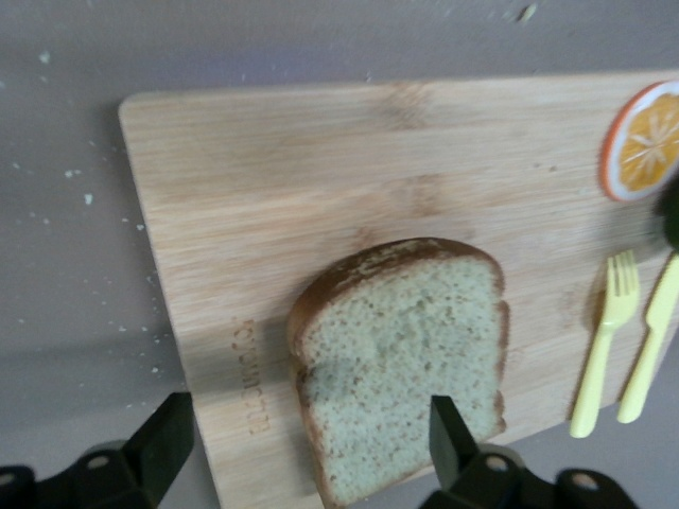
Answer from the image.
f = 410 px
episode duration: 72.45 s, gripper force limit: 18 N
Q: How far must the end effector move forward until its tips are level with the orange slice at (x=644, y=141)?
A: 4.5 centimetres
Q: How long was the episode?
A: 72.45 s
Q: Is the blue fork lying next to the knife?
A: Yes, but the fork is yellow.
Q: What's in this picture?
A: A slice of bread on a wooden cutting board with a yellow fork, a yellow knife and an orange slice at the right, and black gripper jaws at the bottom edge.
